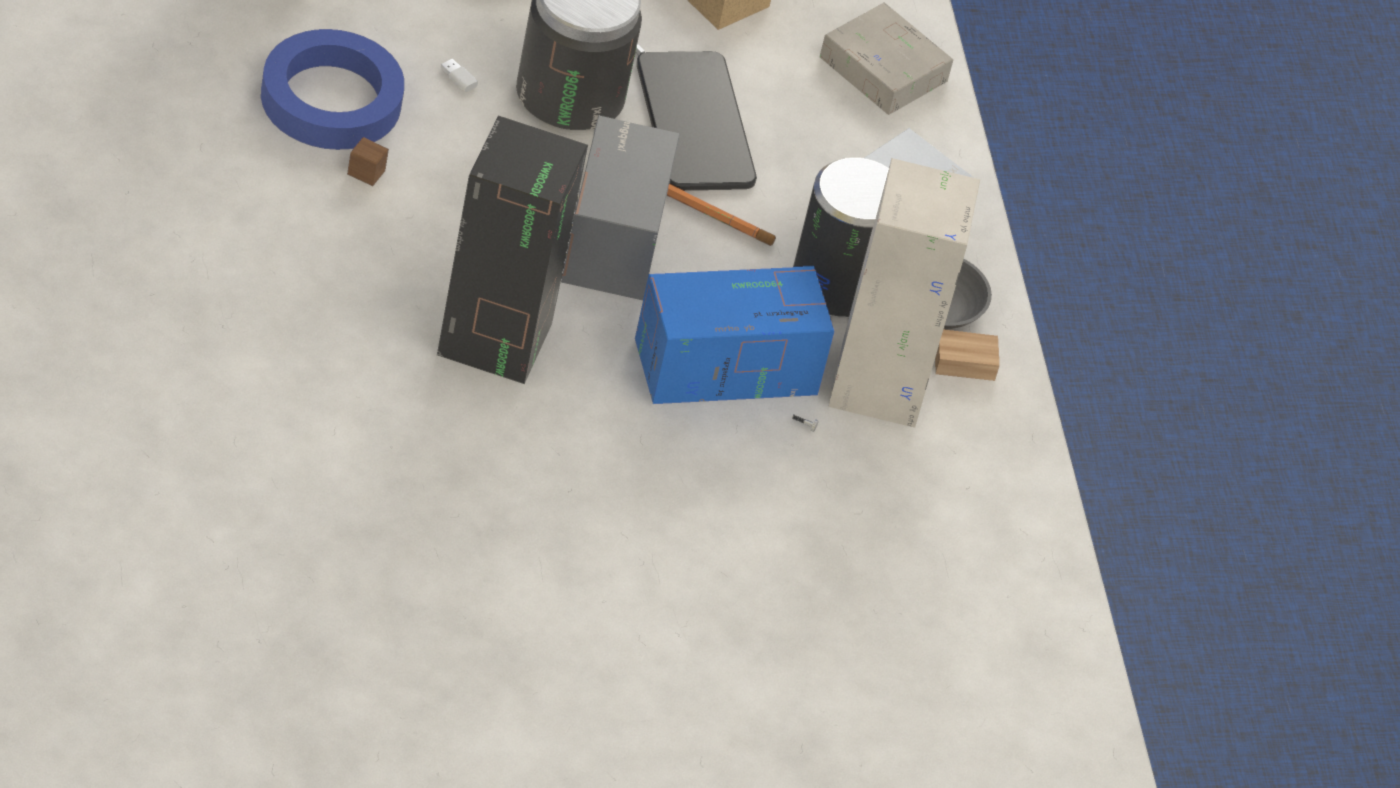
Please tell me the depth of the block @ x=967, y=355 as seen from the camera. Approximately 3.83 m.
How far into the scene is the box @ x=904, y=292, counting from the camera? Approximately 3.69 m.
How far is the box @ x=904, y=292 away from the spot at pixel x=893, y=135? Approximately 0.34 m.
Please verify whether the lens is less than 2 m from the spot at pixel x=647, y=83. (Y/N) N.
